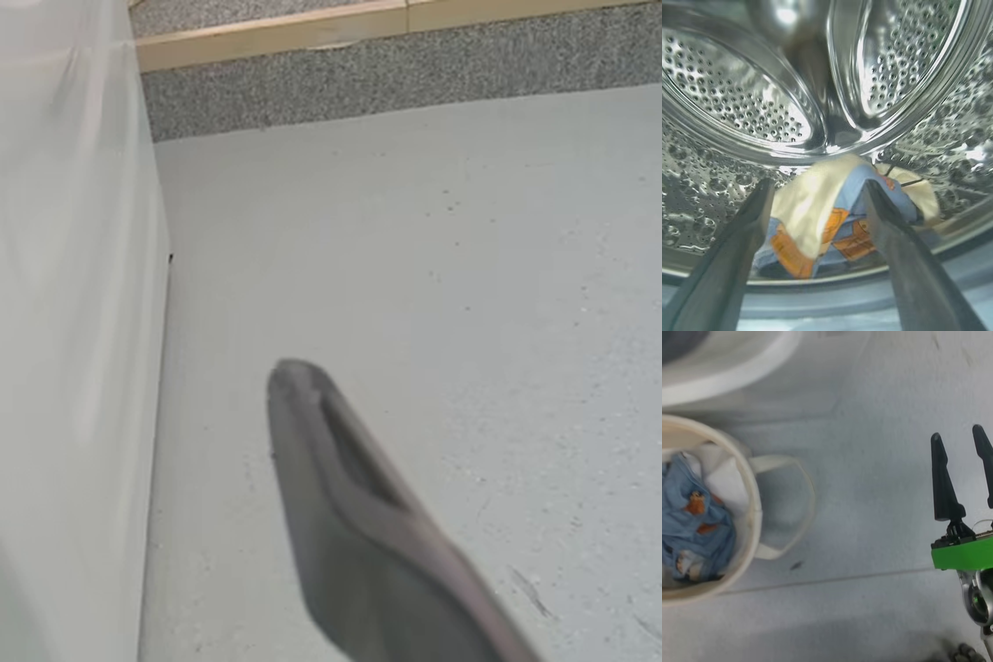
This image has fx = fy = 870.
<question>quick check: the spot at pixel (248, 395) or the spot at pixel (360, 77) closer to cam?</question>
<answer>spot at pixel (248, 395)</answer>
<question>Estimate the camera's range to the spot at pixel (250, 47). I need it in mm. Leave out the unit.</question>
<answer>876</answer>
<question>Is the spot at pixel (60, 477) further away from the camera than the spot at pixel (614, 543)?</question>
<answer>Nope.</answer>
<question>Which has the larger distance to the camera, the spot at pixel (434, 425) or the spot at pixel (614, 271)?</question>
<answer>spot at pixel (614, 271)</answer>
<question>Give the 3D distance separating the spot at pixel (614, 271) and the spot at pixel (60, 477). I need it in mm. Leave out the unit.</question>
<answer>520</answer>
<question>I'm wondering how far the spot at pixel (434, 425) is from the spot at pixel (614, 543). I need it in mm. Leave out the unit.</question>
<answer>127</answer>
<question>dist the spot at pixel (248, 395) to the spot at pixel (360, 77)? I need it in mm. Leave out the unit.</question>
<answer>410</answer>
